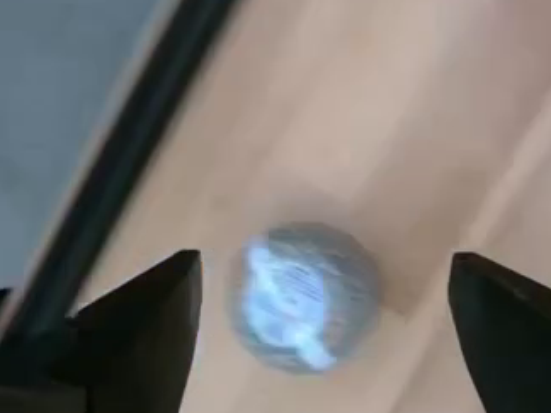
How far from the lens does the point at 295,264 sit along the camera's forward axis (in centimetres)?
23.0

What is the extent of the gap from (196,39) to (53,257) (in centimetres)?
12.8

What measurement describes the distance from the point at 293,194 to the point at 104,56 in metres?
1.098

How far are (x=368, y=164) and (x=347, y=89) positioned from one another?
0.114 feet

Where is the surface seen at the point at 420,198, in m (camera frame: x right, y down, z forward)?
(0.063, -0.004, 0.238)

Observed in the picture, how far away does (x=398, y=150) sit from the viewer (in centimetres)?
24.0

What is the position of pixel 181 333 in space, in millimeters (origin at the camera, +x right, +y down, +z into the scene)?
(-15, 21, 91)

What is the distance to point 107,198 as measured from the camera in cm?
26.9

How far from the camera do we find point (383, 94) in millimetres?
241

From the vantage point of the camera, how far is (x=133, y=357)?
0.070 m

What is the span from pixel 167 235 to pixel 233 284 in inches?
1.64

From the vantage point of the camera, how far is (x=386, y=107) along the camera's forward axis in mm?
241

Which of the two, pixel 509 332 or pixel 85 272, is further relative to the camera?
pixel 85 272

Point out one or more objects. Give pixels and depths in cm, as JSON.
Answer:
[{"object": "black frame rail", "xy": [152, 107], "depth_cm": 26.0}]

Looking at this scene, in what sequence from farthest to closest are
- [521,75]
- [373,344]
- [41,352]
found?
[373,344] → [521,75] → [41,352]

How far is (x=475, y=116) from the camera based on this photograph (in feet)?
0.756

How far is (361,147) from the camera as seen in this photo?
0.802 feet

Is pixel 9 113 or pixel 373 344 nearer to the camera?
pixel 373 344
